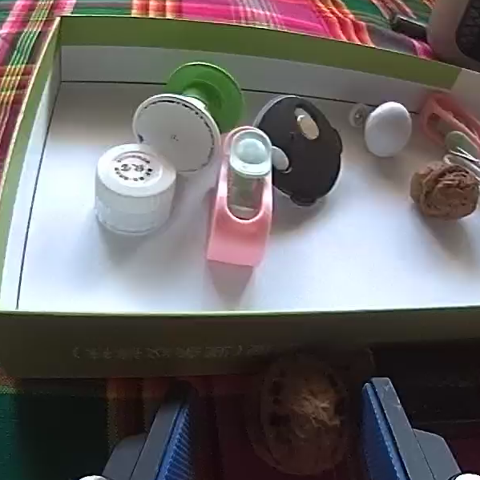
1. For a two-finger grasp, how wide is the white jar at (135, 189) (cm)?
approx. 2.6cm
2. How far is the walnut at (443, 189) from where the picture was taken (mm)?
approx. 187mm
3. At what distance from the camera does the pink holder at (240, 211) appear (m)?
approx. 0.152m
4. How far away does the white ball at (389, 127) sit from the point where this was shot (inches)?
approx. 8.1in
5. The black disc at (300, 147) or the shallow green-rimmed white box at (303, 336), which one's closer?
the shallow green-rimmed white box
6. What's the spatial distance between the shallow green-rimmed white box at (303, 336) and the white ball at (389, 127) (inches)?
approx. 4.8in
